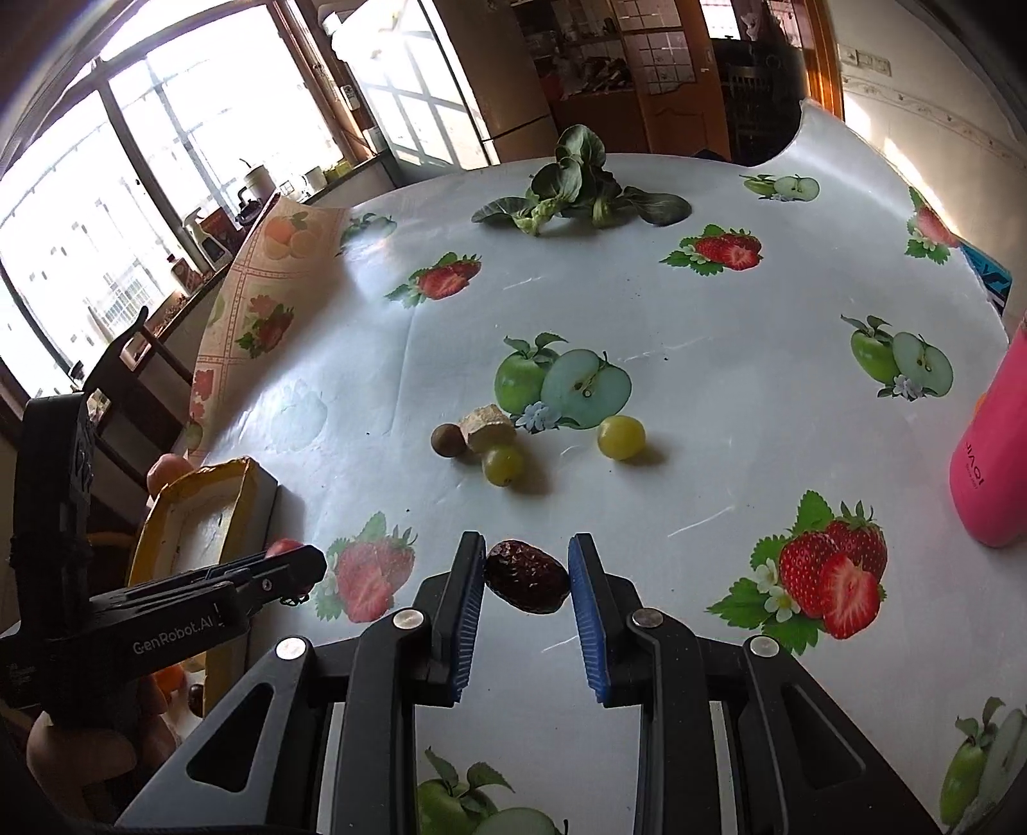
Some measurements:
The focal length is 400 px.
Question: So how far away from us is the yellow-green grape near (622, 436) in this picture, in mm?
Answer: 207mm

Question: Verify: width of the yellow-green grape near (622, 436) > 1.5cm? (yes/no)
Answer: yes

